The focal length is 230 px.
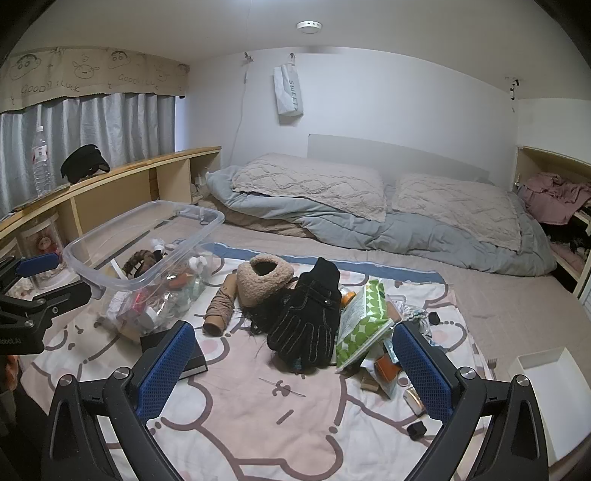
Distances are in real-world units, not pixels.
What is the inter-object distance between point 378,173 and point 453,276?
620 millimetres

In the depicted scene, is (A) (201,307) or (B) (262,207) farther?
(B) (262,207)

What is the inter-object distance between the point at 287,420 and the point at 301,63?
60.18 inches

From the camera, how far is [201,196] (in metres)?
1.283

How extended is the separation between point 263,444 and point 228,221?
3.031ft

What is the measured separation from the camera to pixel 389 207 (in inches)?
36.19

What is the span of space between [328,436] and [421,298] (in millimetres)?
460

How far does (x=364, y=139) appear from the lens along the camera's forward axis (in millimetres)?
1197

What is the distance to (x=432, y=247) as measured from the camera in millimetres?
828

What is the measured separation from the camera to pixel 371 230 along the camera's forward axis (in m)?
0.879

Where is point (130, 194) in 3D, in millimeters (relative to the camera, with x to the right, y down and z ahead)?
(-860, -256, 982)

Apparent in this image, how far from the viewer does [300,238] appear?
949 mm

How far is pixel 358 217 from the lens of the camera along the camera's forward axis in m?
0.907

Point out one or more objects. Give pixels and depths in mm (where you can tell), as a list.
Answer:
- black glove [308, 317]: 443 mm
- cartoon-print blanket [278, 431]: 267 mm
- green-and-white packet [363, 325]: 371 mm
- curtain valance [85, 72]
- white bag [289, 91]: 1072 mm

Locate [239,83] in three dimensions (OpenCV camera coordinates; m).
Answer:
(-0.343, -0.977, 1.179)

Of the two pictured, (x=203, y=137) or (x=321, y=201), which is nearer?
(x=321, y=201)

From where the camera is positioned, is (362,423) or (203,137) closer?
(362,423)

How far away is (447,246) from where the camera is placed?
81.4 centimetres
